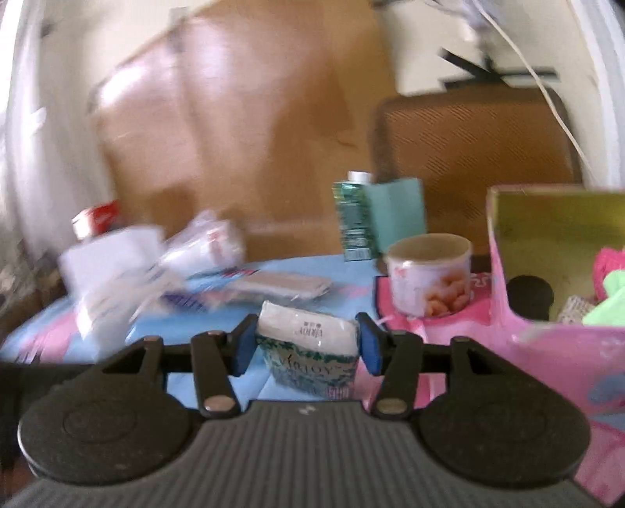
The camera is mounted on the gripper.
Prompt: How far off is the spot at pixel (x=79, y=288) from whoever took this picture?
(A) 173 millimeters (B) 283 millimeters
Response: B

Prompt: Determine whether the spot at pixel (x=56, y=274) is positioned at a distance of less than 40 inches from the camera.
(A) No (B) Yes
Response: B

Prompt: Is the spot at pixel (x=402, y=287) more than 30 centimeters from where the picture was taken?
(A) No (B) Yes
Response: A

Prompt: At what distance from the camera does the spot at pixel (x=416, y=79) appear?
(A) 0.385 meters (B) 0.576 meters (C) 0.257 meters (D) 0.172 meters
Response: A

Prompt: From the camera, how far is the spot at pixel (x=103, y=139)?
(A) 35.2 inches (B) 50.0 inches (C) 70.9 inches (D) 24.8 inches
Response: D

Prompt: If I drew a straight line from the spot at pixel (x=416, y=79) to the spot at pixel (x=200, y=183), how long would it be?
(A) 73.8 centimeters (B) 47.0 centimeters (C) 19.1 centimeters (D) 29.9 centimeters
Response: B

